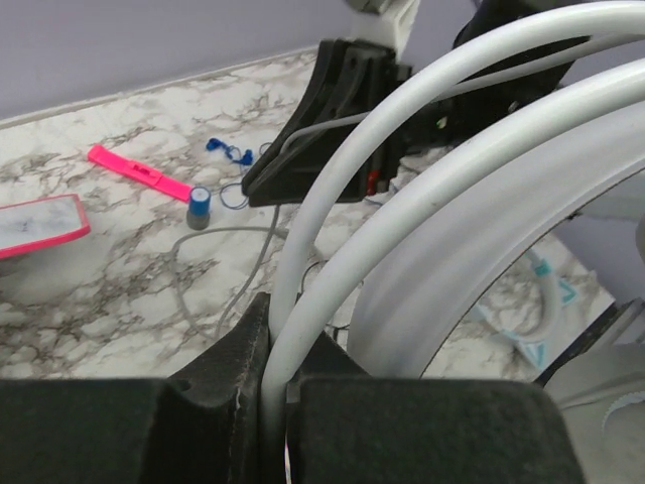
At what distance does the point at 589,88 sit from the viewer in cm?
7.1

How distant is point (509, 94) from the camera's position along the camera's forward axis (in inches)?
12.29

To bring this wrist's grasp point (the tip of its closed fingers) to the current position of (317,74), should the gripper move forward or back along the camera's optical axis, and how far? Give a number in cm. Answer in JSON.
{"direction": "forward", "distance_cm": 15.9}

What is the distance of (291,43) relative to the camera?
33.79 inches

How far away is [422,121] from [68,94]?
0.586 metres

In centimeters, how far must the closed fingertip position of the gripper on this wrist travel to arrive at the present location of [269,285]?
45.2

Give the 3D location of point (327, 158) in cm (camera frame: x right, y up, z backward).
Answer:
(0.3, 5.7, -30.3)

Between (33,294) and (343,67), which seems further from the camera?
(33,294)

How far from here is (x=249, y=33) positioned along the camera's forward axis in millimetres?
771

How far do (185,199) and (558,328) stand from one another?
0.609 metres

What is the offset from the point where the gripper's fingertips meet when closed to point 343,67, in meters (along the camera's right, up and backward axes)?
(0.027, 0.137, -0.143)

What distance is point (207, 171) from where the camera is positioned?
0.660 m

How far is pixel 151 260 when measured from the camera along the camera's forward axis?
0.565m

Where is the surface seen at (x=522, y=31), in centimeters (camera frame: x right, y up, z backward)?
(4.1, 4.4, -9.2)

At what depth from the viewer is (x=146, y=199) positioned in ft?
1.991

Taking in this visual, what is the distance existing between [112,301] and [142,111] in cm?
32.6

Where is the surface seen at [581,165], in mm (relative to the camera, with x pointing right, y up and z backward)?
(51, 15, -88)

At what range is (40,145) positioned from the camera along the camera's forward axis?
0.603 metres

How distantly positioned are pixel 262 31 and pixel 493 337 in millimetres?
650

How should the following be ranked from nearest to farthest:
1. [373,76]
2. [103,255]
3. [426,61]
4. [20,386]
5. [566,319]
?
1. [20,386]
2. [373,76]
3. [103,255]
4. [566,319]
5. [426,61]

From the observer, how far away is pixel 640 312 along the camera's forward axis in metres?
0.761

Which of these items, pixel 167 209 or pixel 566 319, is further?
pixel 566 319

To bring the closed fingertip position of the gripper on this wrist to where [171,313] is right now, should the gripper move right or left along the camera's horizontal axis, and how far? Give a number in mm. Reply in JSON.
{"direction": "left", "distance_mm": 176}

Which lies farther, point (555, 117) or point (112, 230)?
point (112, 230)

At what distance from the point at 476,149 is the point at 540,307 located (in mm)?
725

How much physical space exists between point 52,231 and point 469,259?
33.3cm

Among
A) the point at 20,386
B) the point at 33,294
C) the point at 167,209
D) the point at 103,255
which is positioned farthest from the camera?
the point at 167,209
